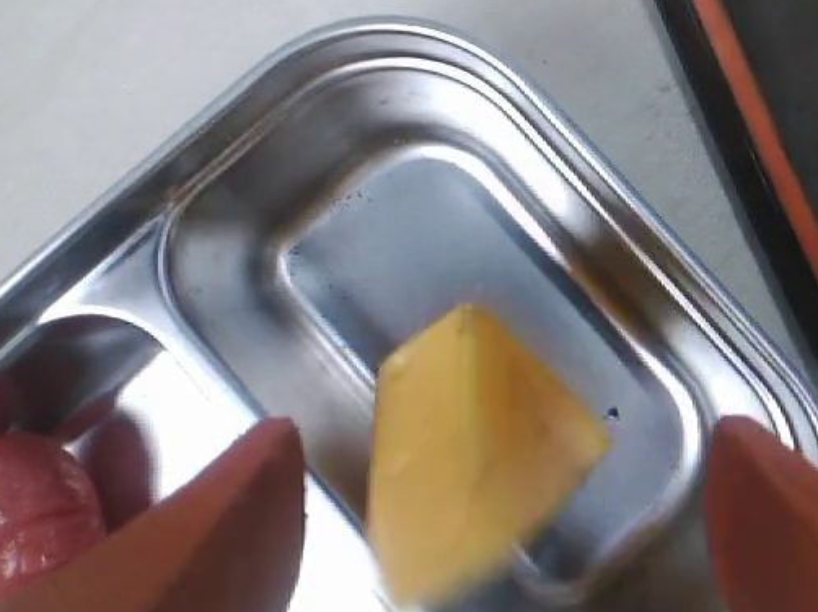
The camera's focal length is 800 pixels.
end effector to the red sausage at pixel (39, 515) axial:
6 cm.
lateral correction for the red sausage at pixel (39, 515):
Left.
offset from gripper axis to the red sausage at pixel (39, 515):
Left 11 cm; down 5 cm.
